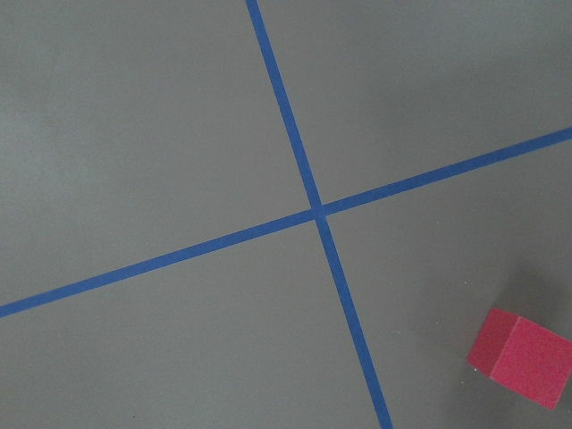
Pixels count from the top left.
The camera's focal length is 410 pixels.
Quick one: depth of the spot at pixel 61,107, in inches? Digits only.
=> 15.5
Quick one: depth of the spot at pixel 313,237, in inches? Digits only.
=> 14.5
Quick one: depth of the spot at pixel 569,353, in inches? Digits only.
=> 11.7
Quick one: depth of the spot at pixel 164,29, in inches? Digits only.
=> 15.4
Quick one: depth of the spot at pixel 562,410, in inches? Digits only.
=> 13.5
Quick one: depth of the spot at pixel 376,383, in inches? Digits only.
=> 13.9
